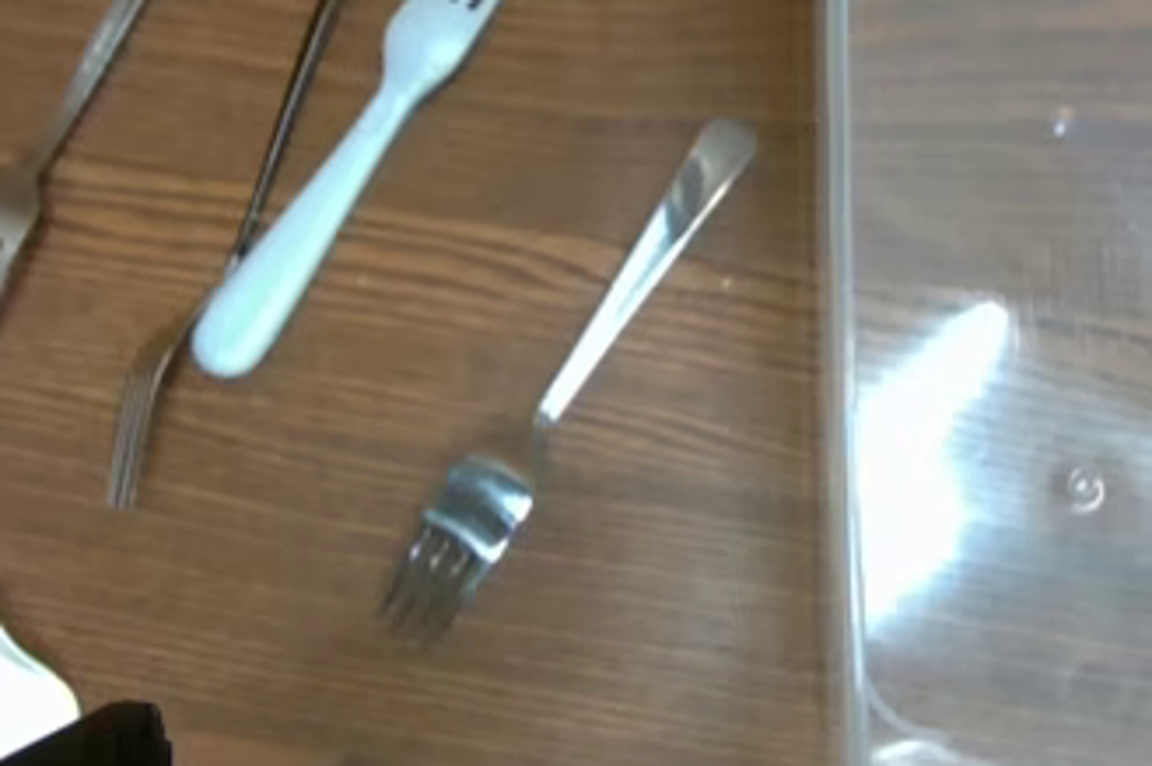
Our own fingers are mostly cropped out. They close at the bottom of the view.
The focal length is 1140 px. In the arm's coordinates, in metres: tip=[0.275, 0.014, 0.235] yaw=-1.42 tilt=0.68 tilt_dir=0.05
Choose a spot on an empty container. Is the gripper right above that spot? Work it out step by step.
Empty container: at (1083, 431)
Spot straight below the gripper: (656, 653)
Gap right in the picture ≈ 0.132 m
Gap up in the picture ≈ 0.069 m
Picture right, in the arm's axes = (cos(yaw), sin(yaw)) = (cos(-1.42), sin(-1.42)) = (0.150, -0.989)
Picture up, in the arm's axes = (-sin(yaw), cos(yaw)) = (0.989, 0.150)
Move = gap right × picture right + gap up × picture up = 0.132 × (0.150, -0.989) + 0.069 × (0.989, 0.150) = (0.088, -0.120) m
Goal = tip + move = (0.275, 0.014) + (0.088, -0.120) = (0.363, -0.106) m
Length of the move = √(0.088² + (-0.120)²) = 0.149 m
Lined up (within 0.02 m)? 0.149 ≥ 0.02, so no
